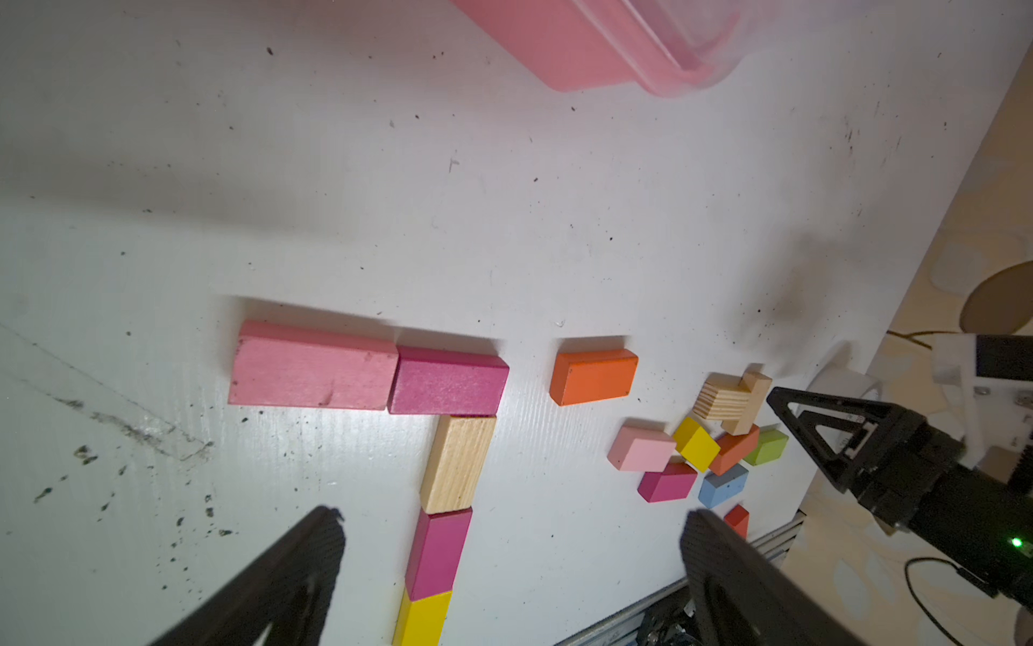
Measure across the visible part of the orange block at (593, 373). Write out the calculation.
Actual size ≈ 3.2 cm
Opposite edges: (592, 352), (595, 400)
Size in pixels = √((595 - 592)² + (400 - 352)²) = 48 px
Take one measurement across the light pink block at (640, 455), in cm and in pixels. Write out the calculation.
Actual size ≈ 3.4 cm
Opposite edges: (638, 471), (645, 429)
Size in pixels = √((645 - 638)² + (471 - 429)²) = 43 px
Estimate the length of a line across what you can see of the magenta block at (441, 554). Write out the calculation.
Actual size ≈ 3.2 cm
Opposite edges: (412, 547), (460, 559)
Size in pixels = √((460 - 412)² + (559 - 547)²) = 49 px
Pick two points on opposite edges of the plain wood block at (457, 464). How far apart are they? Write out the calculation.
Actual size ≈ 3.2 cm
Opposite edges: (428, 456), (480, 471)
Size in pixels = √((480 - 428)² + (471 - 456)²) = 54 px
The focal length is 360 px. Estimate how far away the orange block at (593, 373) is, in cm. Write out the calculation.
Distance from the camera = focal length · actual size / size in pixels = 360 · 3.2 / 48 = 24.0 cm
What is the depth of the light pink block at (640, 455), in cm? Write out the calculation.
Distance from the camera = focal length · actual size / size in pixels = 360 · 3.4 / 43 = 28.5 cm
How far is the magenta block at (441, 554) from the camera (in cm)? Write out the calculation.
Distance from the camera = focal length · actual size / size in pixels = 360 · 3.2 / 49 = 23.5 cm
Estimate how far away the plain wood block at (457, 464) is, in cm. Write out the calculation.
Distance from the camera = focal length · actual size / size in pixels = 360 · 3.2 / 54 = 21.3 cm
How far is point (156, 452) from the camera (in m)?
0.146
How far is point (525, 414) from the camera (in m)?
0.237
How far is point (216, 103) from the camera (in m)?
0.121
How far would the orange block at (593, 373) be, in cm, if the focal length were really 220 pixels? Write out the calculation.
Distance from the camera = focal length · actual size / size in pixels = 220 · 3.2 / 48 = 14.7 cm
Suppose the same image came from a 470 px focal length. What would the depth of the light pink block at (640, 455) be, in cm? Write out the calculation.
Distance from the camera = focal length · actual size / size in pixels = 470 · 3.4 / 43 = 37.2 cm
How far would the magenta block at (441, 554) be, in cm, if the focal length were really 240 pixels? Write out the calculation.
Distance from the camera = focal length · actual size / size in pixels = 240 · 3.2 / 49 = 15.7 cm
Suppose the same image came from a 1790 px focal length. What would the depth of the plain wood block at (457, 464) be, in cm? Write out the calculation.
Distance from the camera = focal length · actual size / size in pixels = 1790 · 3.2 / 54 = 106.1 cm
